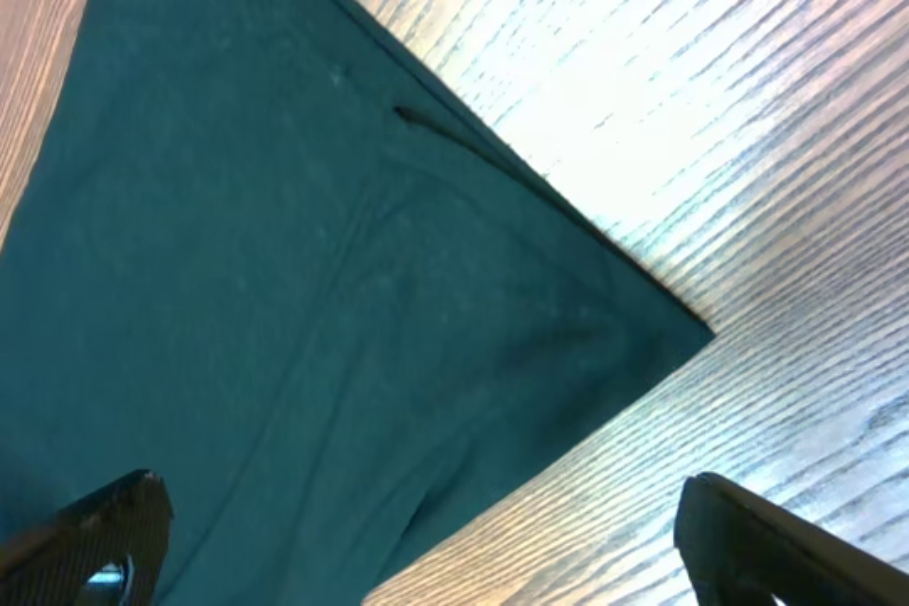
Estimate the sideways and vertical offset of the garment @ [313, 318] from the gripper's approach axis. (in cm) 5.5 cm to the left and 5.0 cm down.
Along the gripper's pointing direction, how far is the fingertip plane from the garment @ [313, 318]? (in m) 0.172 m.
